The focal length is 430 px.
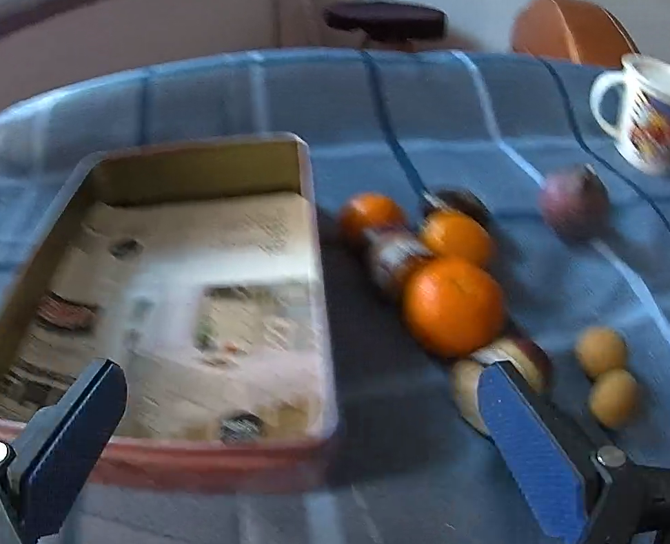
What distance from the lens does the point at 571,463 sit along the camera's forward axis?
0.067m

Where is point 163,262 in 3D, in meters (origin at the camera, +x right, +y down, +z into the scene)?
(-0.102, -0.005, 0.238)

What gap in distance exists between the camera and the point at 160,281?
0.743ft

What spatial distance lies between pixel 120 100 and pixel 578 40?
1269 millimetres

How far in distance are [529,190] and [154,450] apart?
11.68 inches

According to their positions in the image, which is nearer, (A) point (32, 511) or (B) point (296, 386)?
(A) point (32, 511)

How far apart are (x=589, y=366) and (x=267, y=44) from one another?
2.362 metres

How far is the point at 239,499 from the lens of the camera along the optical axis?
14.4 centimetres

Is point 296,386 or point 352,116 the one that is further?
point 352,116

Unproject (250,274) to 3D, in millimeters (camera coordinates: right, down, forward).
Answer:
(-47, 2, 232)

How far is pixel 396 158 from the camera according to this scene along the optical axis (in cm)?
32.3

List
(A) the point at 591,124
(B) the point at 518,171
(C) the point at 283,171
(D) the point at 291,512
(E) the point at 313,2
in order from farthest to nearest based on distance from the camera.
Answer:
1. (E) the point at 313,2
2. (A) the point at 591,124
3. (B) the point at 518,171
4. (C) the point at 283,171
5. (D) the point at 291,512

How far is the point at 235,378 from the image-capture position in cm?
18.4

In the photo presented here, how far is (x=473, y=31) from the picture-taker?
208.4 centimetres

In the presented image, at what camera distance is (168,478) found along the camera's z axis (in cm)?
13.0

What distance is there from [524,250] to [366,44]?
1981 mm

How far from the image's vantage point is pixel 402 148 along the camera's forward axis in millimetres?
335

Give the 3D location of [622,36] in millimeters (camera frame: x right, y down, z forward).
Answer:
(941, -717, 958)

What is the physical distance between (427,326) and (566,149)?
0.287 metres

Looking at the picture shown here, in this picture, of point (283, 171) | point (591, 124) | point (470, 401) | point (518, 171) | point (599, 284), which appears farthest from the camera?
point (591, 124)

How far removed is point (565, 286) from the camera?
0.224 meters

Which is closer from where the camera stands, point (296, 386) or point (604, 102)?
point (296, 386)

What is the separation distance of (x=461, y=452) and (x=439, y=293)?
6.9cm
